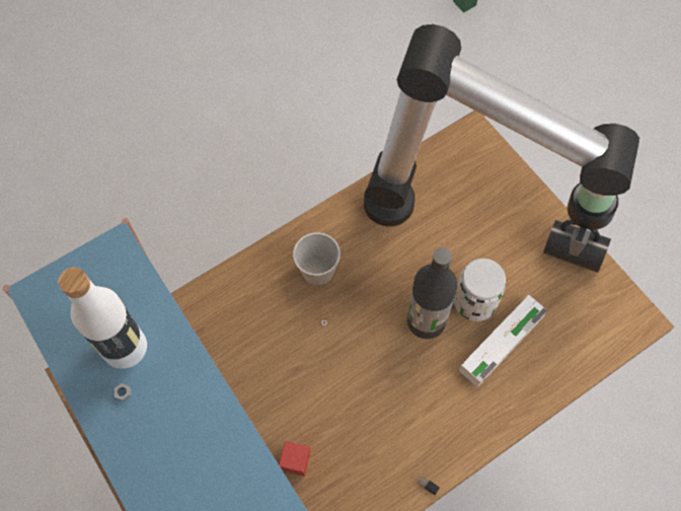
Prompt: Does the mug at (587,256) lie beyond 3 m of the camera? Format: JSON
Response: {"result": false}

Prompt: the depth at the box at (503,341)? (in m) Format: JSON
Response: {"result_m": 1.55}

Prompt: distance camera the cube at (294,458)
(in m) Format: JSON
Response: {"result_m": 1.45}

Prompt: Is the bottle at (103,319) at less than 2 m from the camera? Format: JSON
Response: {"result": true}

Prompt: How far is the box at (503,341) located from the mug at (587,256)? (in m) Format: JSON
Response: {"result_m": 0.23}

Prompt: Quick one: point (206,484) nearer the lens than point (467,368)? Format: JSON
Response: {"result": true}

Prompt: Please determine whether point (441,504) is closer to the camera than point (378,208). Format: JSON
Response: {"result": false}

